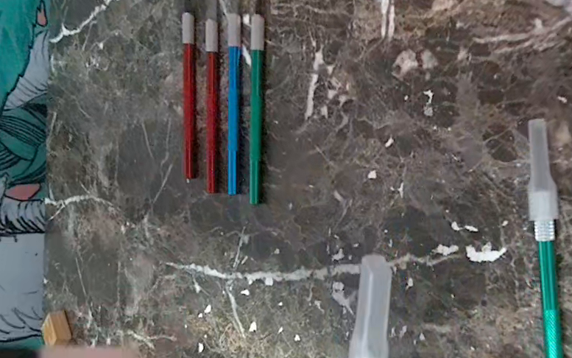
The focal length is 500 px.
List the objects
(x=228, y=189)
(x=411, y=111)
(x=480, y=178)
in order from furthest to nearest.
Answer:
(x=228, y=189) → (x=411, y=111) → (x=480, y=178)

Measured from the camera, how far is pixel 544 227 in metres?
0.188

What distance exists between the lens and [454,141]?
233mm

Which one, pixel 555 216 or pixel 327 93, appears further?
pixel 327 93

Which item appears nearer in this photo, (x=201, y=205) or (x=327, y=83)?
(x=327, y=83)

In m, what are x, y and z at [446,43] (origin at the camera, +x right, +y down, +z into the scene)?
(0.079, -0.063, 0.237)

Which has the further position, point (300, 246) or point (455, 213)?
point (300, 246)

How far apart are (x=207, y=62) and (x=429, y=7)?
0.663ft

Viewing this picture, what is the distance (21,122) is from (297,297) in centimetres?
48.2

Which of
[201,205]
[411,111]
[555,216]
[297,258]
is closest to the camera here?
[555,216]

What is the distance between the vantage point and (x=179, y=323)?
0.434 meters

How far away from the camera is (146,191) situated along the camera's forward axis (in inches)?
18.72

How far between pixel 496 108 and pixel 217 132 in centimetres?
22.5

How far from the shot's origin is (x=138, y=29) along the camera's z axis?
1.584 feet

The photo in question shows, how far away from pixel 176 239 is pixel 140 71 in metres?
0.141

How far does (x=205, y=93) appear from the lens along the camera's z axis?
1.333 feet

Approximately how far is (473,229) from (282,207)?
143 millimetres

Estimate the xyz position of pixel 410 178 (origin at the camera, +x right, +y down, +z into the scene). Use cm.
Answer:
(6.5, 0.0, 25.4)

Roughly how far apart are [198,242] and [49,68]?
380mm

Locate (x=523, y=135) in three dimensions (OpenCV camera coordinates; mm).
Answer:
(105, -19, 204)

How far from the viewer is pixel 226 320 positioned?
0.383m

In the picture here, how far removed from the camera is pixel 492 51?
0.217 meters

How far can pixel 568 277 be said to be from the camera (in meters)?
0.186
